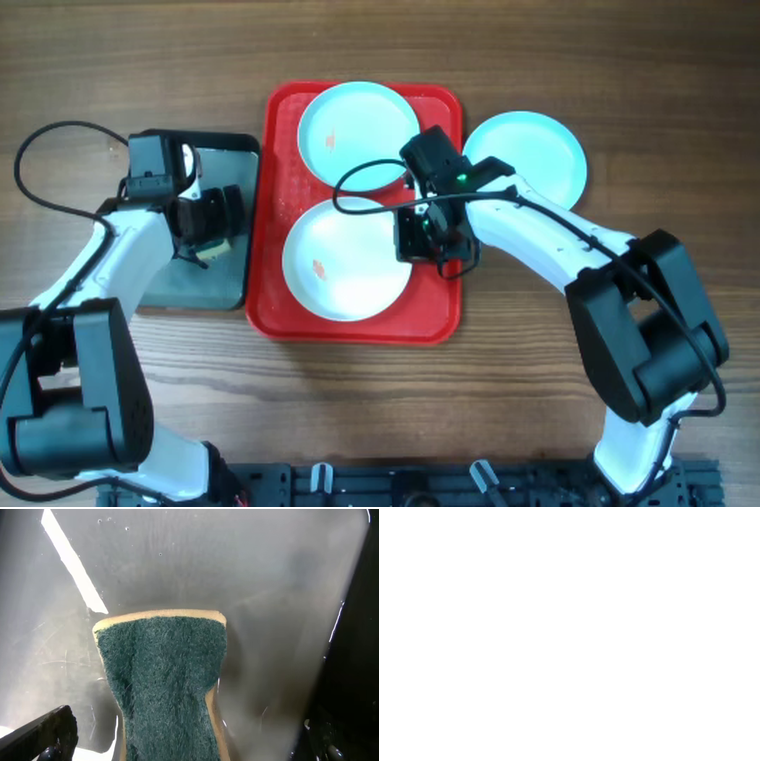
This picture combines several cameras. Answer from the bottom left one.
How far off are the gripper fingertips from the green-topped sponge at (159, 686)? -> 1.9 centimeters
